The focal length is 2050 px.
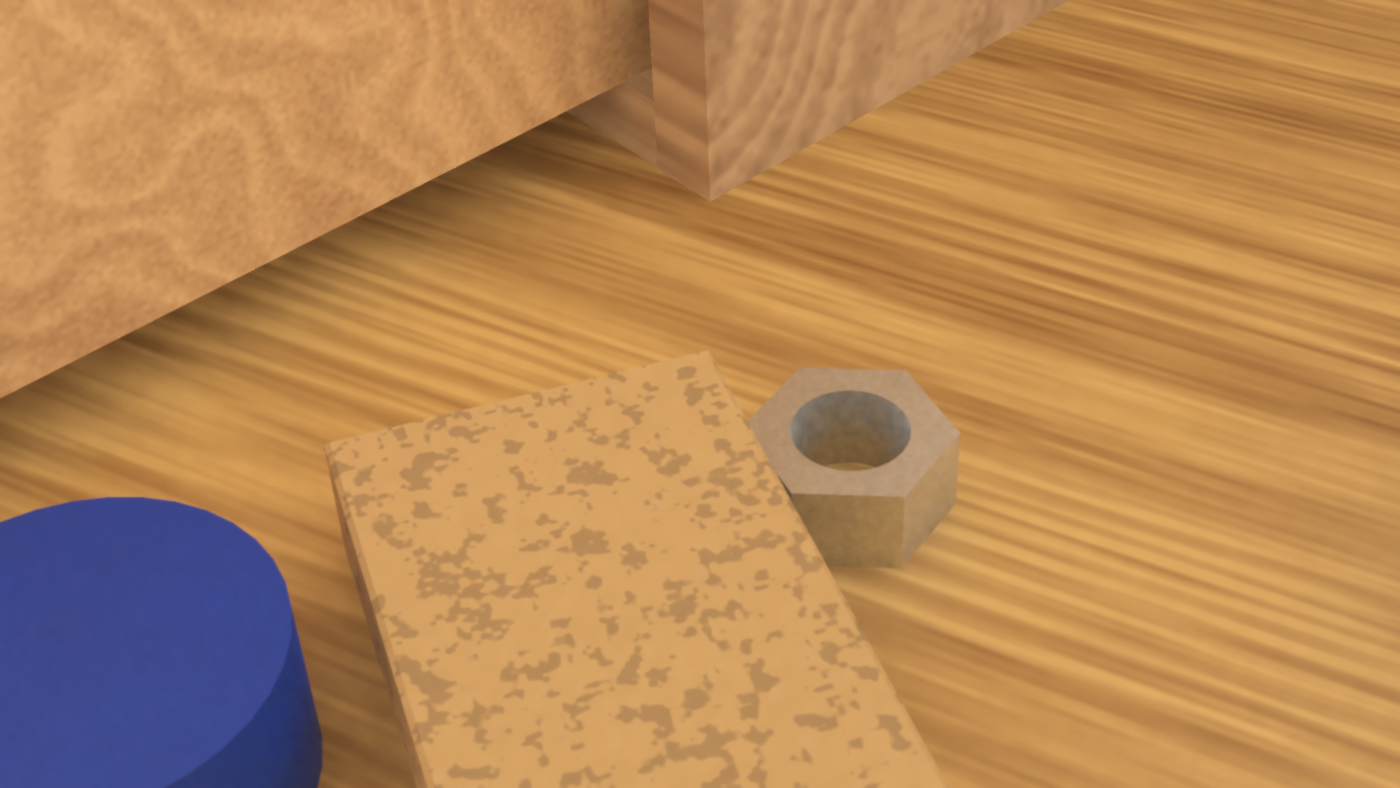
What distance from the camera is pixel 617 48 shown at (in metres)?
0.34

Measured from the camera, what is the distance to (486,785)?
226 mm

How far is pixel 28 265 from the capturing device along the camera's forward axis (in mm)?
283

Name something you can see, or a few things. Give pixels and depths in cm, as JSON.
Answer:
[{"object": "nut", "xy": [865, 434], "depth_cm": 29.0}]

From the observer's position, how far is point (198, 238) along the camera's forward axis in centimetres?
30.1

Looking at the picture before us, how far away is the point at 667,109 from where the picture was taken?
340mm

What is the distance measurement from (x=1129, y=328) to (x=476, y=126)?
108 millimetres

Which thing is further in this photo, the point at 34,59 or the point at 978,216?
the point at 978,216

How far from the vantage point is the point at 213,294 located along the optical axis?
329 mm

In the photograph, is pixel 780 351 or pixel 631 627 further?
pixel 780 351

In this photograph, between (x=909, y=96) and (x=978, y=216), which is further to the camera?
(x=909, y=96)

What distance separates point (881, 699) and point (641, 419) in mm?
57

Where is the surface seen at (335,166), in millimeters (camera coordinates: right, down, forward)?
(-56, -35, 313)

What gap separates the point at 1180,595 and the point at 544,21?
0.14 meters

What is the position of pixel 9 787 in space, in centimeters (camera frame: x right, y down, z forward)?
(-7.5, 4.3, 22.4)

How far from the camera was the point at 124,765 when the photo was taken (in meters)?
0.23

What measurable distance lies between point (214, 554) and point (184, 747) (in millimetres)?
30

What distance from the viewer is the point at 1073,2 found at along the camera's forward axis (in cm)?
38.9
